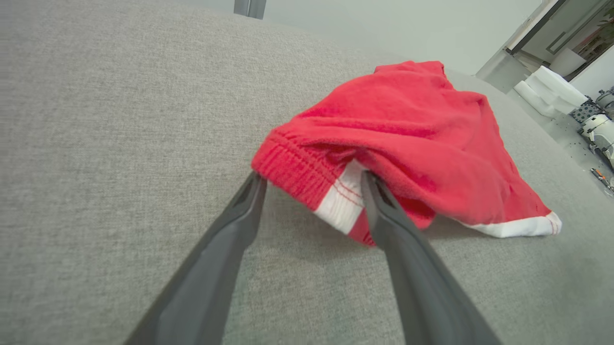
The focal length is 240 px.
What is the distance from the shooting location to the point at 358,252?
146 mm

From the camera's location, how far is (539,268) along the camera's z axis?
203mm

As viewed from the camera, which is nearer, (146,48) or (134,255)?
(134,255)

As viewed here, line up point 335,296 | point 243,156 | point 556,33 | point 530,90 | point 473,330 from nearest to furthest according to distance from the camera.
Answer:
1. point 473,330
2. point 335,296
3. point 243,156
4. point 530,90
5. point 556,33

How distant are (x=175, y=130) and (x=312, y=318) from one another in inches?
5.39

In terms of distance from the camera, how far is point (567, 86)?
70.67 inches

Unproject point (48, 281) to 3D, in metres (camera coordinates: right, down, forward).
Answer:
(-0.107, 0.048, 0.090)

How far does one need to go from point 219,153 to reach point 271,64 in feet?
0.42

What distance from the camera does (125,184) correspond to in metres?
0.12

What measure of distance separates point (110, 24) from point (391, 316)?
1.012 ft

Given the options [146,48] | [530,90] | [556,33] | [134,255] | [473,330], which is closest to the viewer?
[473,330]

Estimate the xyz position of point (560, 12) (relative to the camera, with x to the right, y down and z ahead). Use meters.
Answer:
(3.655, -2.196, 3.103)

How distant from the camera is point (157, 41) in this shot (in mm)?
198

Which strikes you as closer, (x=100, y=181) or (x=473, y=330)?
(x=473, y=330)

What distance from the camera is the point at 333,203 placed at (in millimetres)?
101

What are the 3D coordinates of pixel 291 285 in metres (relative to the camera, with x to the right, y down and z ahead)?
(-0.008, 0.063, 0.123)

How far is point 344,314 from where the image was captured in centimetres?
12.4

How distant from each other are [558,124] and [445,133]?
2.78 metres

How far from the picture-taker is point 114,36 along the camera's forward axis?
18.6 cm

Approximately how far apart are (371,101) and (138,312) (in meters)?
0.17

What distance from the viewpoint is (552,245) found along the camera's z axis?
0.752 feet

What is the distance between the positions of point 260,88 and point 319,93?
5.9 centimetres

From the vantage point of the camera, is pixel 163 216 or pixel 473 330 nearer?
pixel 473 330
